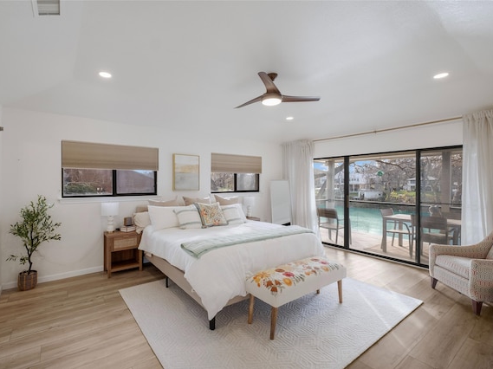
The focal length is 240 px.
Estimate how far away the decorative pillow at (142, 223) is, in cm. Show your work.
Edges: (139, 212), (139, 233)
Physical span ≈ 33.3 cm
Apparent span = 233 - 212 = 21 px
Depth = focal length · physical span / apparent span = 240 · 33.3 / 21 = 380.6 cm
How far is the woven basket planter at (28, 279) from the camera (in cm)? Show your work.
Edges: (27, 270), (27, 290)
Physical span ≈ 25.2 cm
Apparent span = 290 - 270 = 20 px
Depth = focal length · physical span / apparent span = 240 · 25.2 / 20 = 302.4 cm
